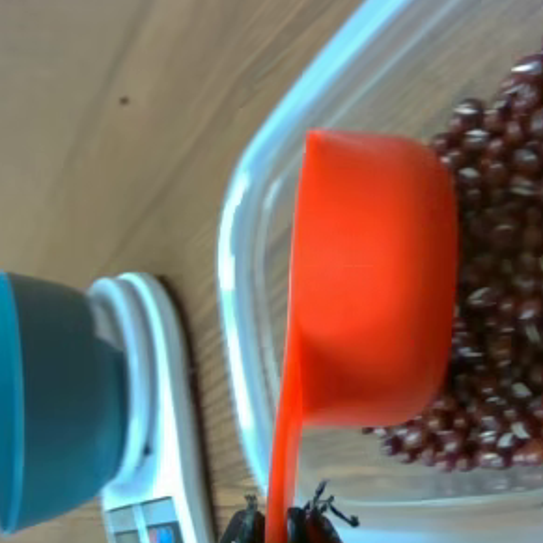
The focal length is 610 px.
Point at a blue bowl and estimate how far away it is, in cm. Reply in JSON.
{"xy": [55, 383], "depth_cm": 33.1}
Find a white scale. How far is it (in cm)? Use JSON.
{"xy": [155, 493], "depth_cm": 37.8}
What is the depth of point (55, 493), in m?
0.347
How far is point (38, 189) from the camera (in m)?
0.727
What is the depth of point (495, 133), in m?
0.153
